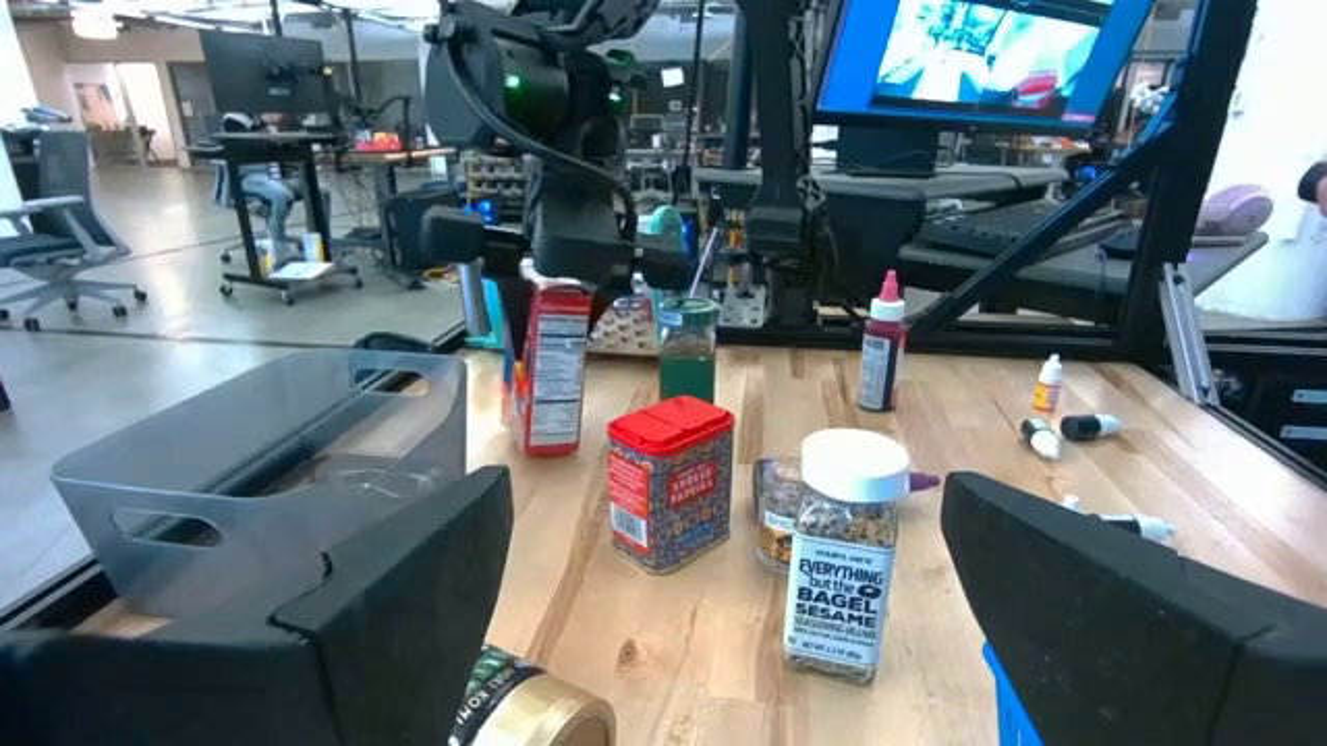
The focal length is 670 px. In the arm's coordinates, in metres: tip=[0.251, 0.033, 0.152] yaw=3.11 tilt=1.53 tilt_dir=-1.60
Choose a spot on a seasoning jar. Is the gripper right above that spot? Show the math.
Seasoning jar: pixel (855, 463)
Where the gripper would land: below the picture
Error right in the picture ≈ 0.072 m
Error up in the picture ≈ 0.168 m
Picture right, in the arm's axes = (cos(yaw), sin(yaw)) = (cos(3.11), sin(3.11)) = (-1.000, 0.032)
Picture up, in the arm's axes = (-sin(yaw), cos(yaw)) = (-0.032, -1.000)
Move = error right * picture right + error up * picture up = 0.072 * (-1.000, 0.032) + 0.168 * (-0.032, -1.000) = (-0.077, -0.166) m
Goal = tip + move = (0.251, 0.033) + (-0.077, -0.166) = (0.174, -0.133) m
Length of the move = sqrt((-0.077)^2 + (-0.166)^2) = 0.183 m
Lined up (within 0.02 m)? 0.183 >= 0.02, so no
